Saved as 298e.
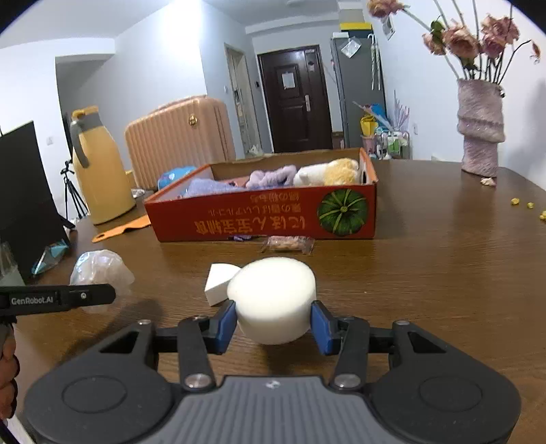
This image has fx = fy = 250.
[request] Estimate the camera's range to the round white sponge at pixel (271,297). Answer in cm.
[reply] Approx. 13.0cm.
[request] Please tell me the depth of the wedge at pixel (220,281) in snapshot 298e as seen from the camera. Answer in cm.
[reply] Approx. 23.2cm.
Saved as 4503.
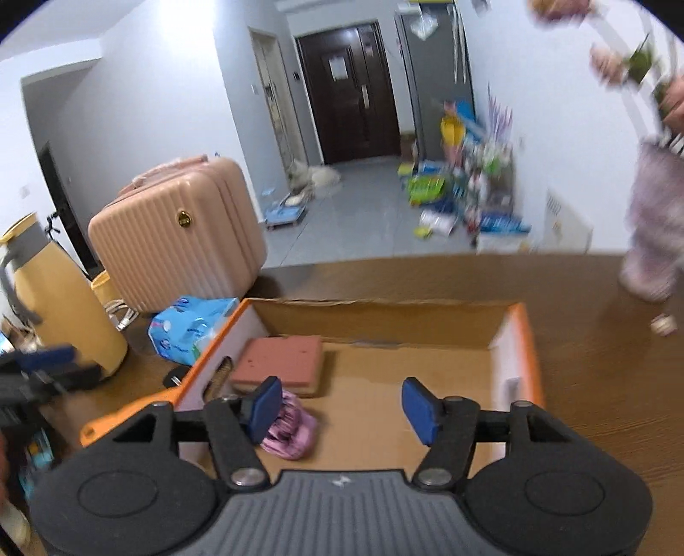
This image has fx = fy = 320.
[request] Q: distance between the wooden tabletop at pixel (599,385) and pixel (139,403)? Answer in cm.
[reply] Approx. 59.4cm.
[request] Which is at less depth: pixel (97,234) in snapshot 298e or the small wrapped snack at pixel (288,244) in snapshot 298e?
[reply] The small wrapped snack at pixel (288,244) in snapshot 298e.
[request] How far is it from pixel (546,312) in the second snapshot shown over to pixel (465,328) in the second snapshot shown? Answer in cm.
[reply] Approx. 14.6cm.
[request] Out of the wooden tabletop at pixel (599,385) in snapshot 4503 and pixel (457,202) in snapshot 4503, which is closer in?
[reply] The wooden tabletop at pixel (599,385) in snapshot 4503.
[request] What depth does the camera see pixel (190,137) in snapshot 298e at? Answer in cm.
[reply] Approx. 59.0cm.
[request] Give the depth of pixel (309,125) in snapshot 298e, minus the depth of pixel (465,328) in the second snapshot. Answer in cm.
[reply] 399.1cm.
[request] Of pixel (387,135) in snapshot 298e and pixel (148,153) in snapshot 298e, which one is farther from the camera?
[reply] Pixel (387,135) in snapshot 298e.
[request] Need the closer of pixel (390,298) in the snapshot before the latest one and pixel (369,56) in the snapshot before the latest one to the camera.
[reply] Pixel (390,298) in the snapshot before the latest one.
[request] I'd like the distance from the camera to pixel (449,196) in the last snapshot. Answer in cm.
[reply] Approx. 236.6cm.
